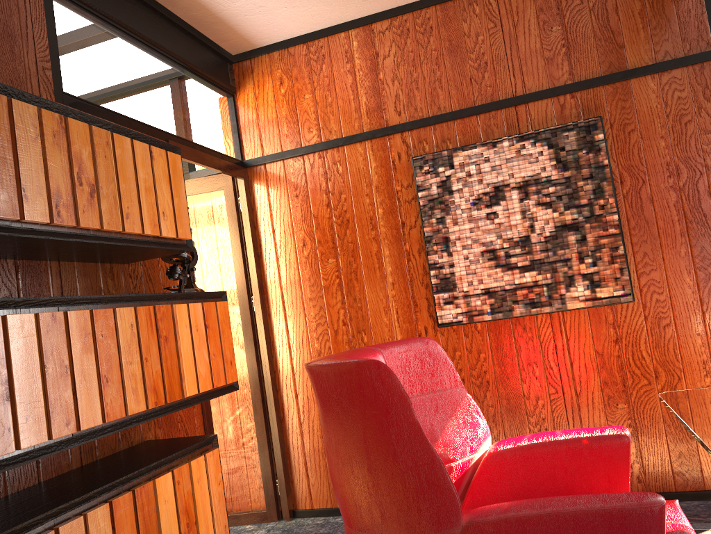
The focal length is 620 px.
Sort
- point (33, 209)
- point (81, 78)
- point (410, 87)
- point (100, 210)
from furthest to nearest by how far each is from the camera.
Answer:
point (410, 87)
point (81, 78)
point (100, 210)
point (33, 209)

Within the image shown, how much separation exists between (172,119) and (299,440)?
69.9 inches

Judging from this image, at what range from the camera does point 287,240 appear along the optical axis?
3.38 meters

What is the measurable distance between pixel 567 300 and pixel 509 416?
63 cm

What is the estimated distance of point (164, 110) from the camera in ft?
9.22

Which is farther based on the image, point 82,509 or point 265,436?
point 265,436

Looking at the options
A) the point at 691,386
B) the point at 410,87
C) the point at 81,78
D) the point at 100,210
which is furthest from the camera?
the point at 410,87

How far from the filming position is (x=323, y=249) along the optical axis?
130 inches

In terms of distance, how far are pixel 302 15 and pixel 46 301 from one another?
7.05 ft

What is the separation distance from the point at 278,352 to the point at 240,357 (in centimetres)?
21

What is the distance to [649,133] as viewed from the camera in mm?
2840

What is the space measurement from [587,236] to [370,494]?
1979 millimetres

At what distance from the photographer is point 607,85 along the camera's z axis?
2.90 m

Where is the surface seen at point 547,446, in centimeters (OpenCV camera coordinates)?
(50, 46, 159)

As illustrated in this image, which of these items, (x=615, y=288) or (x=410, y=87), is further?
(x=410, y=87)

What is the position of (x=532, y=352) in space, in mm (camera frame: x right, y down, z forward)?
(857, 414, 2974)

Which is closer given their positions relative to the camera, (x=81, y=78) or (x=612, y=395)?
(x=81, y=78)

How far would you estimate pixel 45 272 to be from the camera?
1964mm

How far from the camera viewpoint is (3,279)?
5.94ft

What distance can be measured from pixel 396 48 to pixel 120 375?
2.24 metres

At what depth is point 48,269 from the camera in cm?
198

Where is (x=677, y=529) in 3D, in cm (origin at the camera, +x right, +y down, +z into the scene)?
(72, 59, 138)

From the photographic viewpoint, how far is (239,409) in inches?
132
